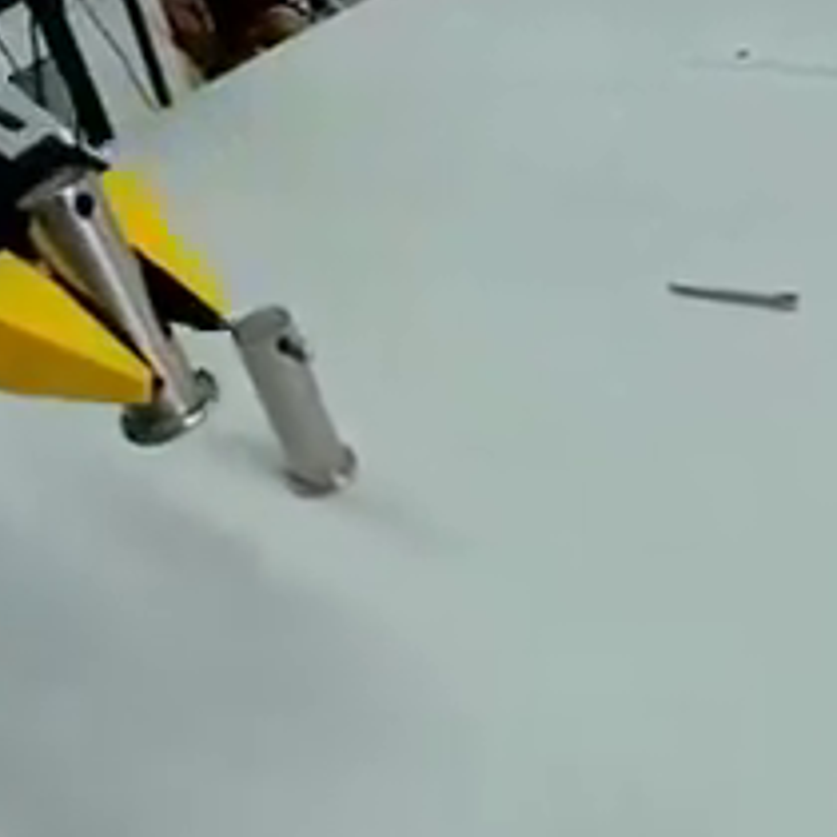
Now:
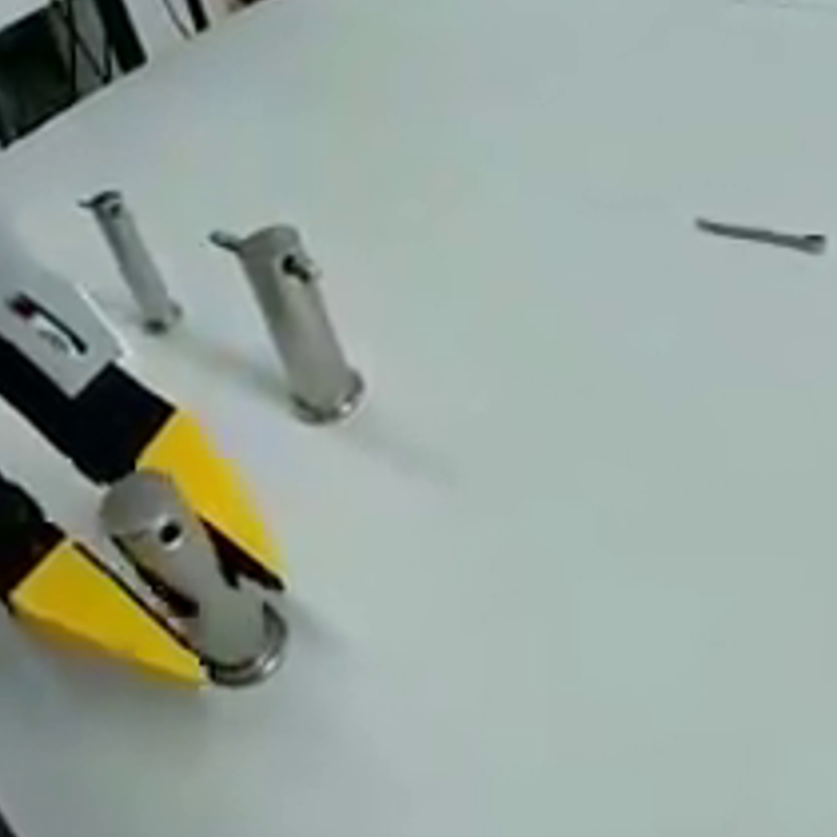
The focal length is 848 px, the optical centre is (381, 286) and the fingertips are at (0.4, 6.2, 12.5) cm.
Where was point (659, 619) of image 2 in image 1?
[654, 668]
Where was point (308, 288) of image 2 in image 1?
[302, 367]
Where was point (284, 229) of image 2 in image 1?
[276, 310]
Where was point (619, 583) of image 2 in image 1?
[614, 636]
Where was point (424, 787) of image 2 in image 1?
[430, 829]
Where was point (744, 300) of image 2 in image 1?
[719, 360]
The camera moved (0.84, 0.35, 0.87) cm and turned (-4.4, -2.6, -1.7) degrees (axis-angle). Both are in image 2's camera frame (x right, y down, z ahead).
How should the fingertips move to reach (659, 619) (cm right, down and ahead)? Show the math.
Match in image 1: (654, 668)
Lens distortion: too large to triangulate
Depth by eye: about 18.8 cm
Right of the camera: about 6.8 cm
Down from the camera: about 8.1 cm
From the fingertips = (right, down, depth) - fingertips = (6.8, 8.1, 18.8) - (0.4, 6.2, 12.5) = (6.4, 1.9, 6.3) cm
Between the fingers? no
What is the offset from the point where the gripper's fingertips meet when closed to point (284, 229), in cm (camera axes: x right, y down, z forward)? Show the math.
Match in image 1: (276, 310)
Lens distortion: small
Corrected for the turn = (276, 310) rotated by (4.4, 2.6, 1.7) degrees = (315, 242)
Shift in x = 315 - 284 = 31 px
Pixels from centre = 315 - 381 = -66 px
Depth = (focal length * move right - pixels from centre * move ahead) / shift = (848 * 0.84 - (-66) * 0.87) / 31 = (712.32 - (-57.42)) / 31 = 769.74 / 31 = 24.8 cm
Right of the camera = (x - centre x) * depth / focal length = (284 - 381) * 24.8 / 848 = -2.8 cm
Down from the camera = (y - centre y) * depth / focal length = (229 - 286) * 24.8 / 848 = -1.7 cm
From the fingertips = (right, down, depth) - fingertips = (-2.8, -1.7, 24.8) - (0.4, 6.2, 12.5) = (-3.2, -7.9, 12.3) cm
Between the fingers? no
